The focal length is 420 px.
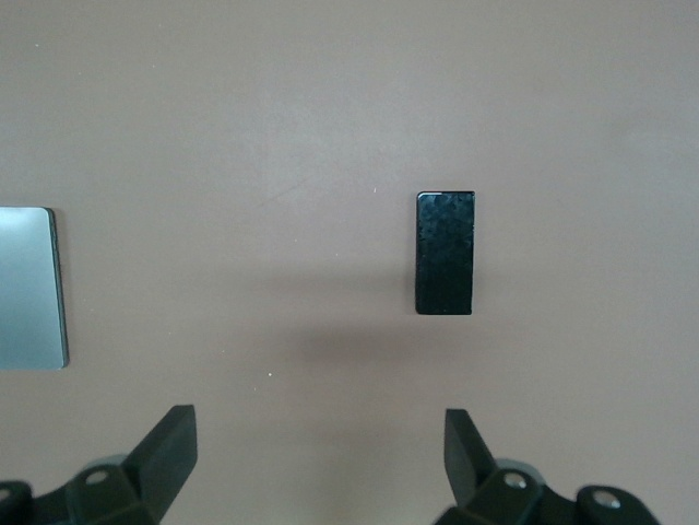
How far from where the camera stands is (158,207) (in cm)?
53.1

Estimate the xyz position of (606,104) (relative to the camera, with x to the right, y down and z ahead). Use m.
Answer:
(0.313, -0.196, 0.514)

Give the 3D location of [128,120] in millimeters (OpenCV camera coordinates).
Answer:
(-276, -176, 517)

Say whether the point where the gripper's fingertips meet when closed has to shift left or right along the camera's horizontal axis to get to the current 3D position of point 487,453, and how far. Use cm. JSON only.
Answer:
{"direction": "right", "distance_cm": 4.9}

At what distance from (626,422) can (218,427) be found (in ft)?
1.812

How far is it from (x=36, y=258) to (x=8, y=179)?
0.339 feet

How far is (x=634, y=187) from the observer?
528 mm

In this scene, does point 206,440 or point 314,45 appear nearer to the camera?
point 314,45

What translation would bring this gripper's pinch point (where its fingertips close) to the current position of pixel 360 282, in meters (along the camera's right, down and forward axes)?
(0.022, -0.036, 0.381)

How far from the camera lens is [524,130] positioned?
20.43 inches

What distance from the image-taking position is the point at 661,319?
0.550 meters

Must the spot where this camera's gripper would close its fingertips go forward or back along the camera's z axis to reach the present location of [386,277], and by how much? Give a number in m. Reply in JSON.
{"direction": "forward", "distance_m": 0.380}

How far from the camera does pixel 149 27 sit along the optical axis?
1.644 feet

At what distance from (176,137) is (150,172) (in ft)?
0.181

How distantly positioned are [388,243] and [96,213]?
37.2 cm

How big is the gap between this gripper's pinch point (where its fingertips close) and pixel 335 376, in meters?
0.407

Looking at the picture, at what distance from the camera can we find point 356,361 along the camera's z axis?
558 millimetres

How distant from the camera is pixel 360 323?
55.2 cm

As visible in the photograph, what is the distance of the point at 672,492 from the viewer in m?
0.580

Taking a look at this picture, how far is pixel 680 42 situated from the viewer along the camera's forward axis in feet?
1.653

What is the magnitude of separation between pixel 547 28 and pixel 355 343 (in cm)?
45.3

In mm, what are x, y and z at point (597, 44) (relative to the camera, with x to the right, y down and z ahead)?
(296, -265, 505)

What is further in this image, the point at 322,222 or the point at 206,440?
the point at 206,440

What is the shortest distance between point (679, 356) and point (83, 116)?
825 mm

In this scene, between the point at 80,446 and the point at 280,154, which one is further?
the point at 80,446
